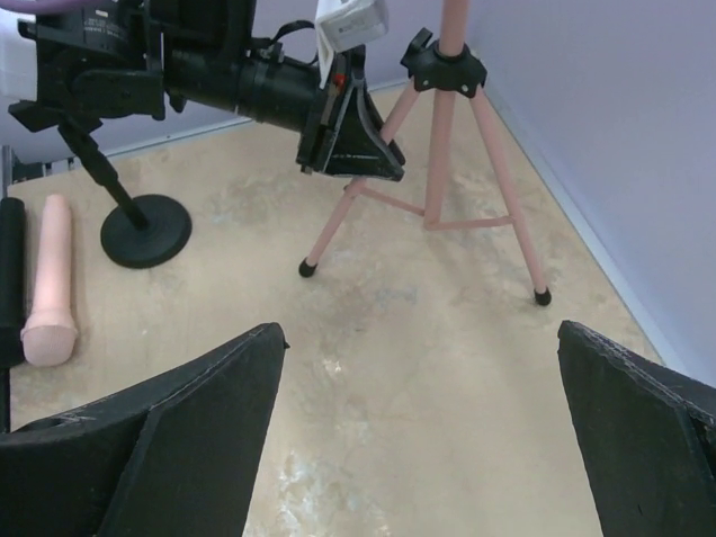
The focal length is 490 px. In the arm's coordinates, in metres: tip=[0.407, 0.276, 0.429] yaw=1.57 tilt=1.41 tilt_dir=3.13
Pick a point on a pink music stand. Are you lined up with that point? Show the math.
Pink music stand: at (448, 72)
Spot straight below the gripper: (389, 531)
Error right in the image ≈ 0.030 m
Error up in the image ≈ 0.298 m
Image right, in the arm's axes = (cos(yaw), sin(yaw)) = (cos(1.57), sin(1.57)) = (0.001, 1.000)
Image up, in the arm's axes = (-sin(yaw), cos(yaw)) = (-1.000, 0.001)
Move = error right × image right + error up × image up = 0.030 × (0.001, 1.000) + 0.298 × (-1.000, 0.001) = (-0.298, 0.030) m
New position = tip + move = (0.407, 0.276) + (-0.298, 0.030) = (0.109, 0.306) m
Distance to move = √((-0.298)² + 0.030²) = 0.300 m
Lined up (within 0.02 m)? 0.300 ≥ 0.02, so no
